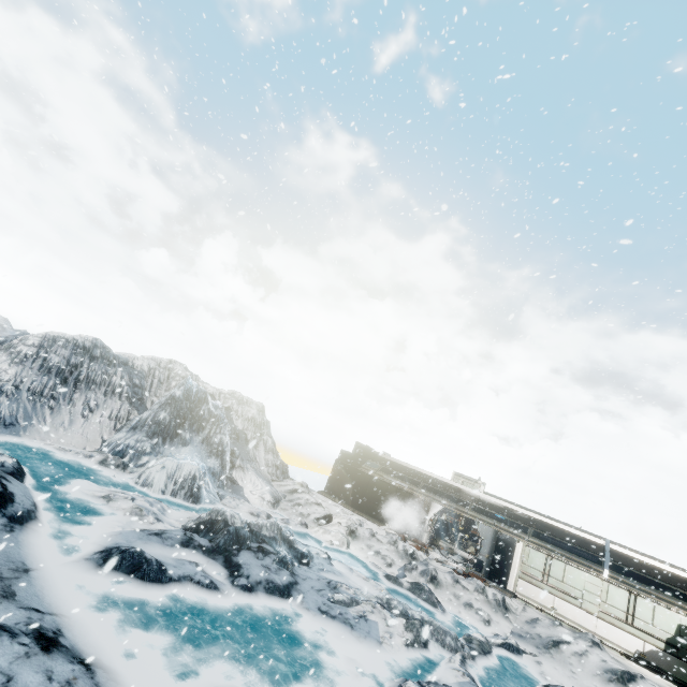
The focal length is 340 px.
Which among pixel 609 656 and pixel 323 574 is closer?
pixel 323 574

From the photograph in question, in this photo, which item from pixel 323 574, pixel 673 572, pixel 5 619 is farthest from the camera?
pixel 673 572

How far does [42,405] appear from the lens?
1700 centimetres

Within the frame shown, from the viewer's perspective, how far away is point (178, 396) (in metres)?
21.8

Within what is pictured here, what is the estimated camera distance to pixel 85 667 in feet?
18.3

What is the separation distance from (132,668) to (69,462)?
38.6ft

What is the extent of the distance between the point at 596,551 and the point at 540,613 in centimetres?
511

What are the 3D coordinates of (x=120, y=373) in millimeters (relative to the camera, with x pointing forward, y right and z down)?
(21703, -14073, 1865)

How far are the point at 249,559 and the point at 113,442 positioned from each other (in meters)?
10.9

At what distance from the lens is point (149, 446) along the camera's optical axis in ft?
59.7

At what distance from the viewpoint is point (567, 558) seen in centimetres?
1900

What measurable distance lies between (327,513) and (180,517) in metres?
10.1

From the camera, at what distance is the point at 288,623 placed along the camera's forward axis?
9.81 metres

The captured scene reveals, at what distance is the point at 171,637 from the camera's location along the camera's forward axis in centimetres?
748

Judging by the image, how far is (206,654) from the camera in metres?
7.45

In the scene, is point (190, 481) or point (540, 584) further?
point (540, 584)

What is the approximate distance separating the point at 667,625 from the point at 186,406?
90.0 feet

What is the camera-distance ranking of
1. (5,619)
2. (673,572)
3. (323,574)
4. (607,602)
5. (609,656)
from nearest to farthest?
1. (5,619)
2. (323,574)
3. (609,656)
4. (607,602)
5. (673,572)

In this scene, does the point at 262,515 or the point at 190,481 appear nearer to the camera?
the point at 190,481

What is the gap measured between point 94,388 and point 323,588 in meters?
16.7

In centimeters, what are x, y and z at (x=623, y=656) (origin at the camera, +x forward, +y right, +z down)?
(1623, 1322, 1479)

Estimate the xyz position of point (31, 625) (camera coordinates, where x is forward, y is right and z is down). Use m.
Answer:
(5.79, -5.26, 4.75)

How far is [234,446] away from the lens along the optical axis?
24094mm
